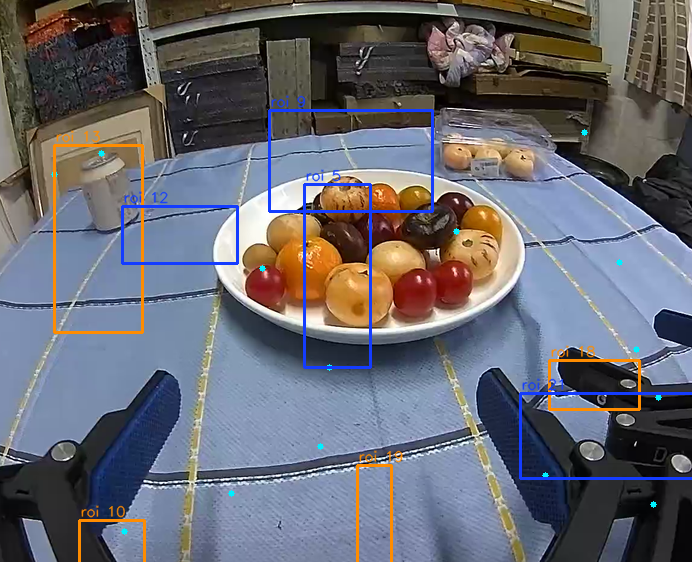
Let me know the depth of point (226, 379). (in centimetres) Looks like 22.6 centimeters.
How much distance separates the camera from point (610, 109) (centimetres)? The depth is 125.3 centimeters.
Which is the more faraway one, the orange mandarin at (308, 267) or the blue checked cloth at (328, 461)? The orange mandarin is farther.
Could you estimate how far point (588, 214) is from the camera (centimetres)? I'd estimate 38.5 centimeters.
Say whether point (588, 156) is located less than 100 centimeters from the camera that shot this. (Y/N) N
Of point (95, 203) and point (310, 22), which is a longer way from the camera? The more distant is point (310, 22).
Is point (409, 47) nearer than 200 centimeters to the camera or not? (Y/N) Y
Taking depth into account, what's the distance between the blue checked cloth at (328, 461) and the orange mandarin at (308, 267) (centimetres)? Close to 12.7 centimeters.
